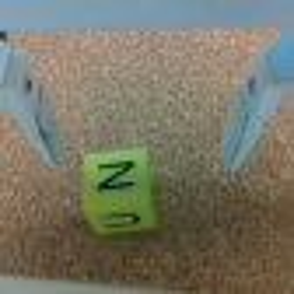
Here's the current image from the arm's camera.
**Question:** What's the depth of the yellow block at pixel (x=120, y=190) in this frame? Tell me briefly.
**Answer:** The camera is 19.0 cm from the yellow block at pixel (x=120, y=190).

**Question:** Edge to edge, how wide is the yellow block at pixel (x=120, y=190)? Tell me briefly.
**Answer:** Looks like 3.5 cm.

